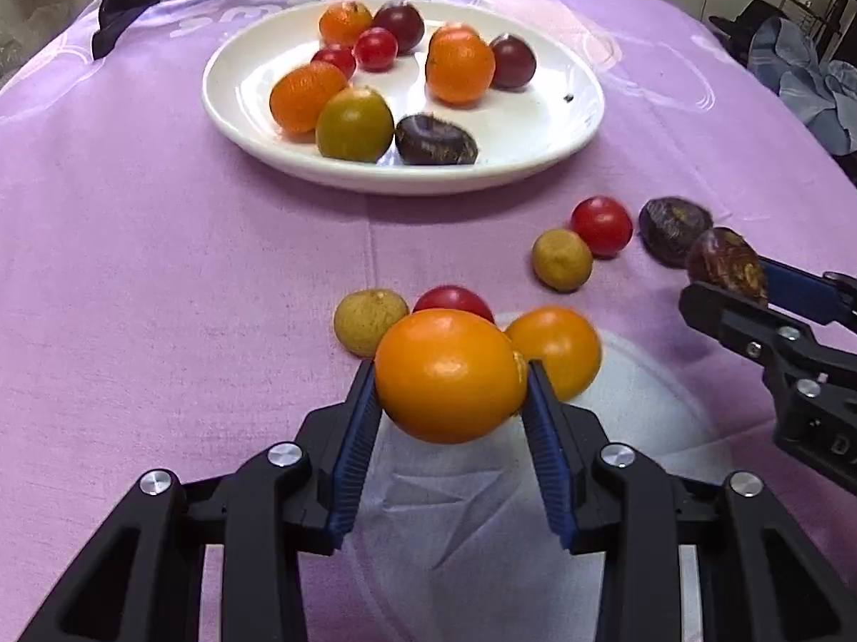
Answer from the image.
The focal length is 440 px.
Q: Which side should I shove the red tomato @ (604, 225) from, left or right, so it slides out of the frame across the more distant side edge?
A: right
Q: Which of the orange fruit @ (449, 376) or the red tomato @ (604, 225) could a straight wire from the camera reach using the shorter length?
A: the orange fruit
Q: Which edge should a side-to-side scan start from, right or left, if the orange fruit @ (449, 376) is meant to come after the red tomato @ (604, 225)?
A: right
